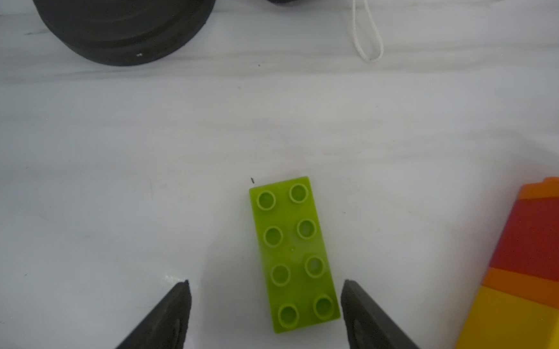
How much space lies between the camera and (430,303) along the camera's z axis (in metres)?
0.11

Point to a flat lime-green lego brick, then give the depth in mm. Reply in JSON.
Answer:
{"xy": [293, 254], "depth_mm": 103}

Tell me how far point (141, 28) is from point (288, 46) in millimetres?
85

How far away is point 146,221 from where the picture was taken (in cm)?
11.2

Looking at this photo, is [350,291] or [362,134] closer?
[350,291]

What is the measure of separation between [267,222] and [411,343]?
0.06 m

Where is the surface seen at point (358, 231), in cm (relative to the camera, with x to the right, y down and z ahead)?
(4.1, 2.8, 11.7)

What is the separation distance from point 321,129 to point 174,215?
93 mm

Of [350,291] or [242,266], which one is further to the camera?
[242,266]

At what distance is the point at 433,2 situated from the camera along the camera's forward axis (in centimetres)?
14.6

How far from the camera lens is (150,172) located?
0.12 meters

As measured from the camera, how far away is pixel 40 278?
0.340 feet

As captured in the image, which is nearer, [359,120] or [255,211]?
[255,211]

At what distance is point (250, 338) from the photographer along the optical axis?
0.10 meters

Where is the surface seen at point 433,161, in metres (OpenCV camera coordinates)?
(0.086, -0.007, 0.126)

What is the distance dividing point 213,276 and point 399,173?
4.43 inches

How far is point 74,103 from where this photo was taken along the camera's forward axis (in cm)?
12.1

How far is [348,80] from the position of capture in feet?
0.43
